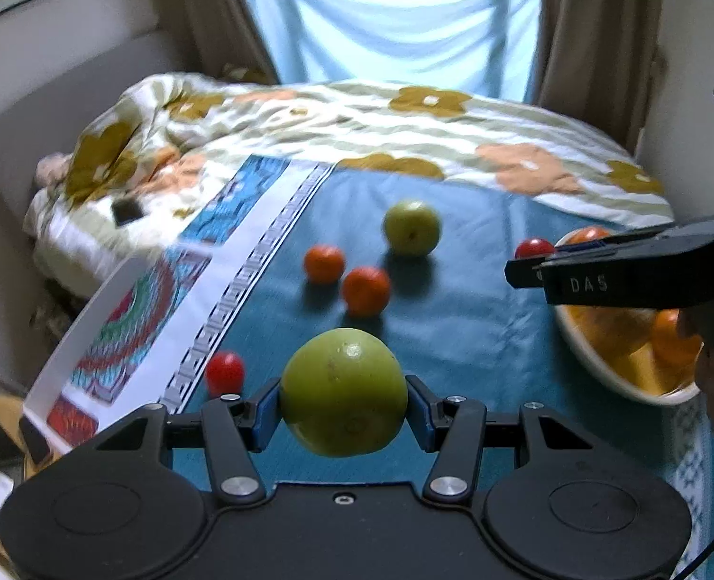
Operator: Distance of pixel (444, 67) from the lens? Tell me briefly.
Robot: The distance from the camera to pixel (444, 67) is 1.319 metres.
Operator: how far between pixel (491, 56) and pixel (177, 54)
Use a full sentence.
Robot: The segment joining pixel (491, 56) and pixel (177, 54) has a length of 1.453 metres.
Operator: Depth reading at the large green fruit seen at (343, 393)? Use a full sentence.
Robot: By my estimate, the large green fruit seen at (343, 393) is 0.112 metres from the camera.
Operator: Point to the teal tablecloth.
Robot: (469, 317)
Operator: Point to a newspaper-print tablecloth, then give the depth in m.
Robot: There isn't a newspaper-print tablecloth in this view.
